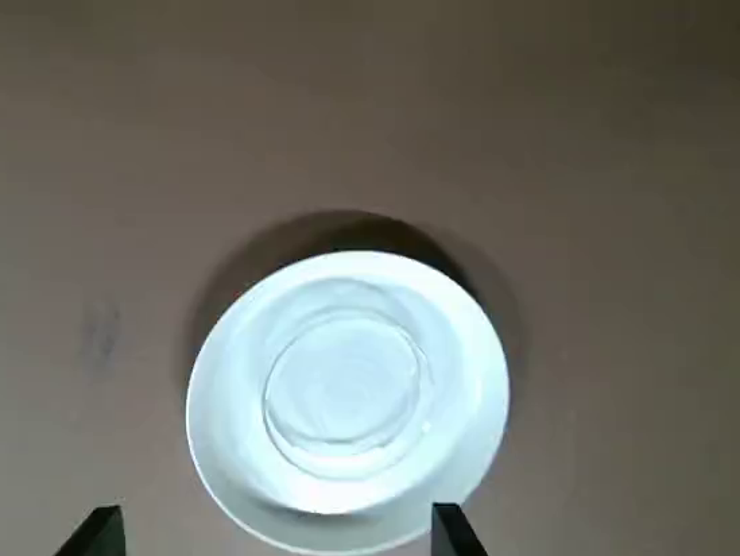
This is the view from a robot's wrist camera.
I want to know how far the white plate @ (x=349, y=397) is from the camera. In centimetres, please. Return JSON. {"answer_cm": 31.1}
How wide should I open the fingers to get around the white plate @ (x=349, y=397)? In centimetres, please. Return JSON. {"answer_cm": 18.5}
